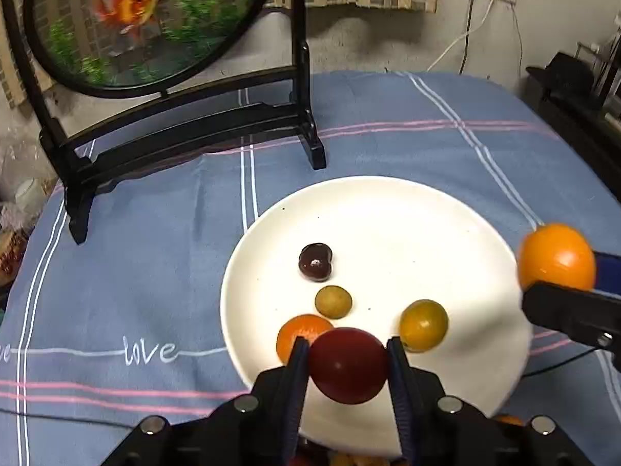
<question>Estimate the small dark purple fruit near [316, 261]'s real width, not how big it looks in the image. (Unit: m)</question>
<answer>About 0.027 m.</answer>
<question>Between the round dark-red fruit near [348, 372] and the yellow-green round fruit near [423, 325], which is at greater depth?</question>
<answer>The yellow-green round fruit.</answer>
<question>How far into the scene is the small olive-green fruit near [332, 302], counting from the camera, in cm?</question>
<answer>About 23.8 cm.</answer>
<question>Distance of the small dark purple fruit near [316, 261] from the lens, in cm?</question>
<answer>About 25.9 cm.</answer>
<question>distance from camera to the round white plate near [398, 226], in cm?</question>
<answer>About 30.7 cm.</answer>
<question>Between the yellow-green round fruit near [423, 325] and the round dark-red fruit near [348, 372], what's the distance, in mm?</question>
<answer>About 120 mm.</answer>
